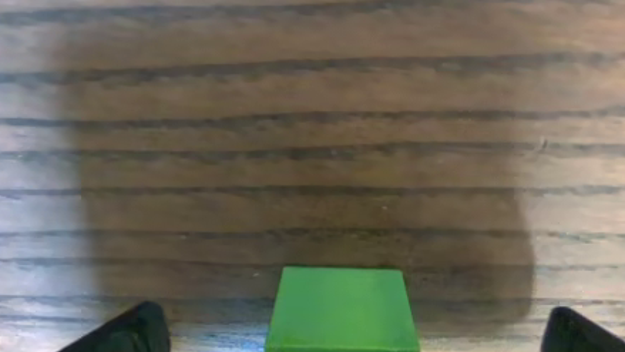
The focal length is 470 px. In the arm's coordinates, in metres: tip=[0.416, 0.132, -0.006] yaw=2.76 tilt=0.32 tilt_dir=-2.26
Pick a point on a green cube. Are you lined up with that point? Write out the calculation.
Green cube: pixel (342, 351)
Where the gripper would land: (357, 325)
Gap right in the image: about -0.002 m
Gap up in the image: about 0.008 m, after correcting for the viewing angle (in raw pixels, the point is below the landing spot)
Image right, in the arm's axes = (cos(yaw), sin(yaw)) = (cos(2.76), sin(2.76)) = (-0.928, 0.372)
Image up, in the arm's axes = (-sin(yaw), cos(yaw)) = (-0.372, -0.928)
Move = gap right * image right + gap up * image up = -0.002 * (-0.928, 0.372) + 0.008 * (-0.372, -0.928) = (-0.001, -0.008) m
Goal = tip + move = (0.416, 0.132) + (-0.001, -0.008) = (0.415, 0.124) m
Distance to move = sqrt((-0.001)^2 + (-0.008)^2) = 0.008 m
Lined up (within 0.02 m)? 0.008 < 0.02, so yes
